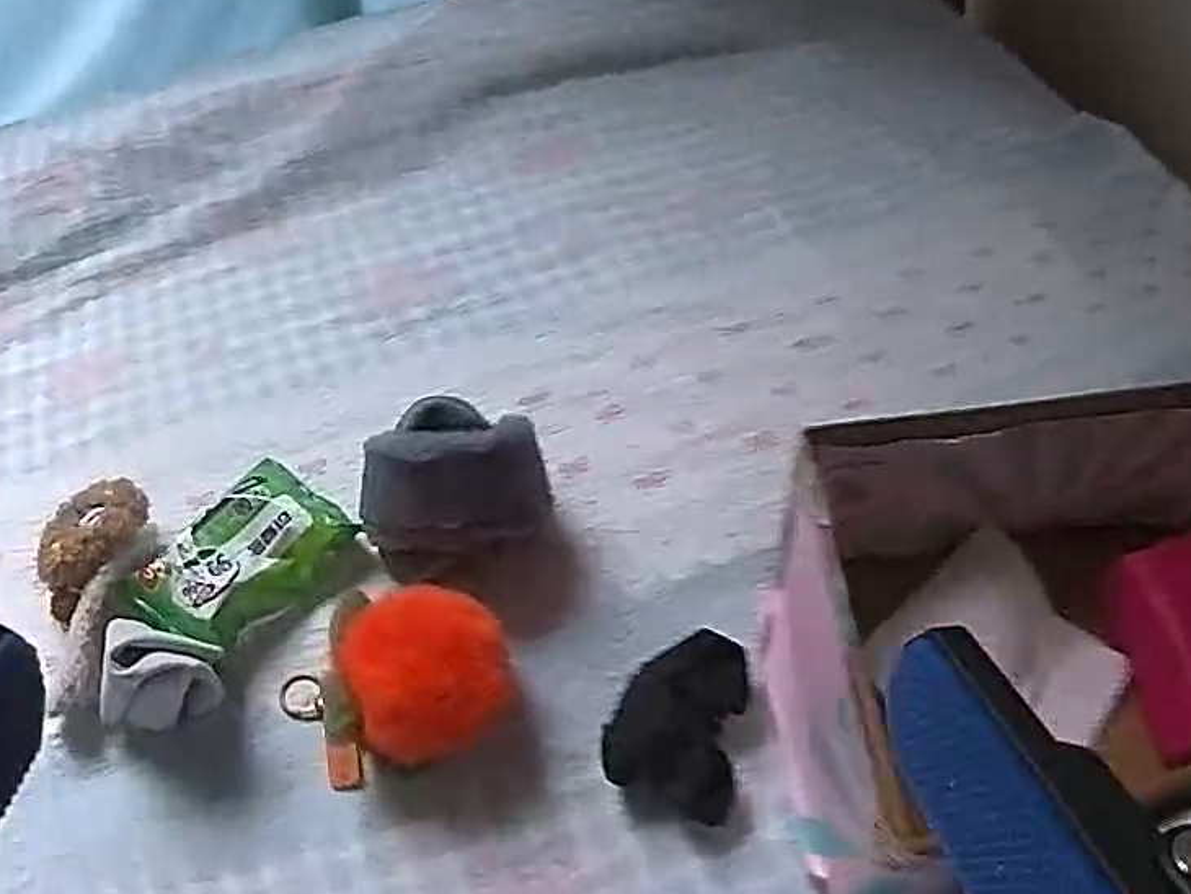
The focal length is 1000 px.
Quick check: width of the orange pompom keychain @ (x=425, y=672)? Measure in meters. About 0.065 m.
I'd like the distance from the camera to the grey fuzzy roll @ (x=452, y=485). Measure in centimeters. About 41.3 cm.
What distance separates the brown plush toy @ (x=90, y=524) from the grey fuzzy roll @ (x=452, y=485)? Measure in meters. About 0.176 m.
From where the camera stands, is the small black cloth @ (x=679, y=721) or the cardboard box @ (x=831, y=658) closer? The cardboard box.
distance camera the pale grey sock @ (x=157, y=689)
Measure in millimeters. About 387 mm.
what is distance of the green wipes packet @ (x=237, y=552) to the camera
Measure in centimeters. About 45.0 cm.
